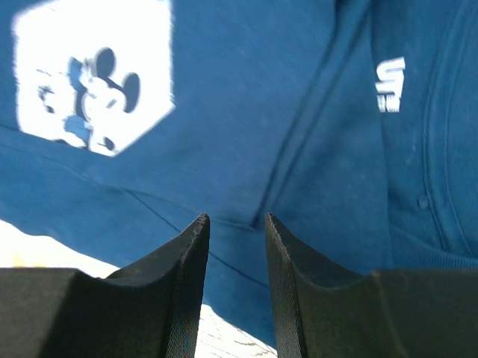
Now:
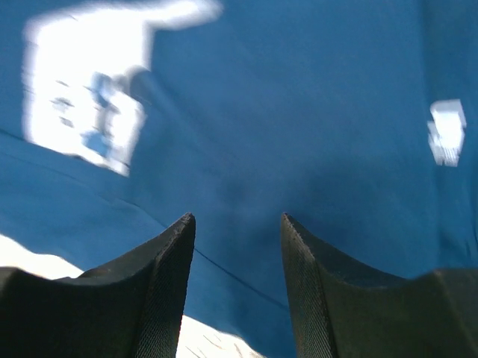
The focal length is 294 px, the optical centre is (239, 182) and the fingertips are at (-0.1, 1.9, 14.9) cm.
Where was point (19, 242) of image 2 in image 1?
[17, 226]
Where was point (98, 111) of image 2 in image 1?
[76, 96]
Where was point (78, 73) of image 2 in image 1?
[56, 61]
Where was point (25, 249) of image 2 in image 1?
[22, 232]
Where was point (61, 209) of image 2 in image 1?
[50, 193]
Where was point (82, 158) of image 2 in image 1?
[66, 143]
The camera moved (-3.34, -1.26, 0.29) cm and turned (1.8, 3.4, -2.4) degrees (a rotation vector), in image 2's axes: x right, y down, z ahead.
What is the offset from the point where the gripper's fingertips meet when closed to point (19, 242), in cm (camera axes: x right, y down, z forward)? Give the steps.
Same point in image 1: (17, 226)
Lens distortion: small
Without the rotation = (17, 226) rotated by (-1.8, -3.4, 2.4) degrees = (-15, 228)
Parallax in x = -15 − 19 = -34 px
Pixels from centre = -15 − 239 = -254 px
Depth = (focal length × move right − pixels from centre × move ahead) / parallax = (294 × (-3.34) − (-254) × 0.29) / (-34) = (-981.96 − (-73.66)) / (-34) = -908.3 / (-34) = 26.7 cm
Right of the camera ≈ -20.2 cm
Down from the camera ≈ 5.6 cm
Offset = (right, down, depth) − fingertips = (-20.2, 5.6, 26.7) − (-0.1, 1.9, 14.9) = (-20.1, 3.7, 11.8) cm
Between the fingers? no
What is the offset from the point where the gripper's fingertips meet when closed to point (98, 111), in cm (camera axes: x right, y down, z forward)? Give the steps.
Same point in image 1: (76, 96)
Lens distortion: small
Without the rotation = (76, 96) rotated by (-1.8, -3.4, 2.4) degrees = (58, 96)
Parallax in x = 58 − 98 = -40 px
Pixels from centre = 58 − 239 = -181 px
Depth = (focal length × move right − pixels from centre × move ahead) / parallax = (294 × (-3.34) − (-181) × 0.29) / (-40) = (-981.96 − (-52.49)) / (-40) = -929.47 / (-40) = 23.2 cm
Right of the camera = (x − centre x) × depth / focal length = (98 − 239) × 23.2 / 294 = -11.1 cm
Down from the camera = (y − centre y) × depth / focal length = (111 − 182) × 23.2 / 294 = -5.6 cm
Offset = (right, down, depth) − fingertips = (-11.1, -5.6, 23.2) − (-0.1, 1.9, 14.9) = (-11.0, -7.5, 8.3) cm
Between the fingers? no
